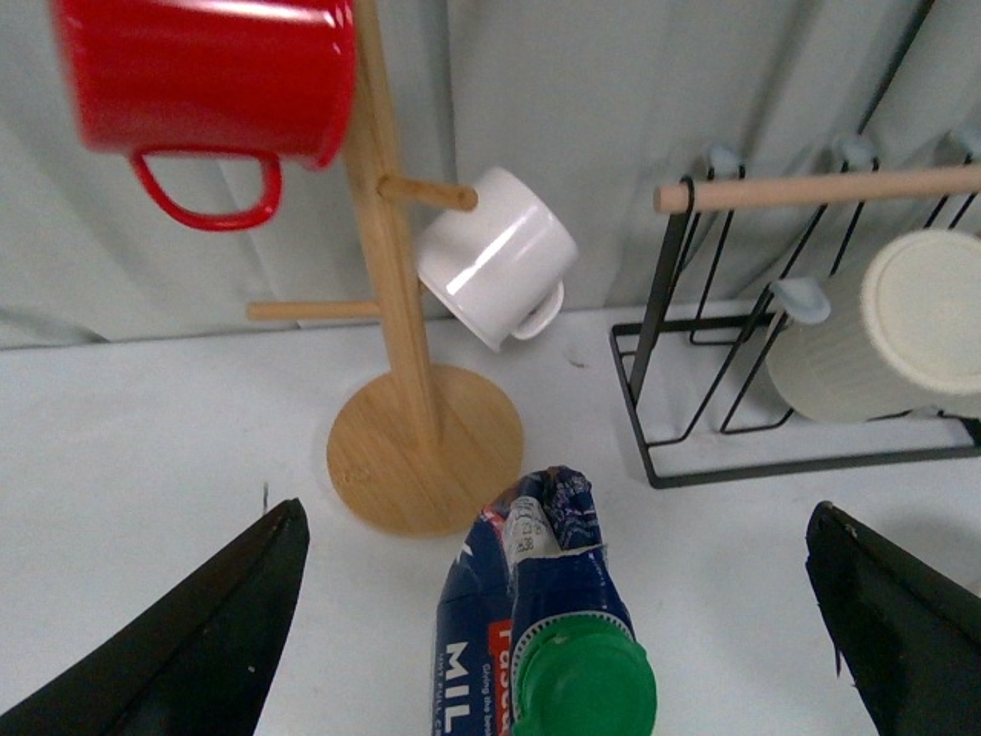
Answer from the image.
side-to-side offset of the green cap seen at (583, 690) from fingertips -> Right: 10mm.
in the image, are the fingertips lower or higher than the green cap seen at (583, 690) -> Higher.
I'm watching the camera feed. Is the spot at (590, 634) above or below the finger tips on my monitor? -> Below.
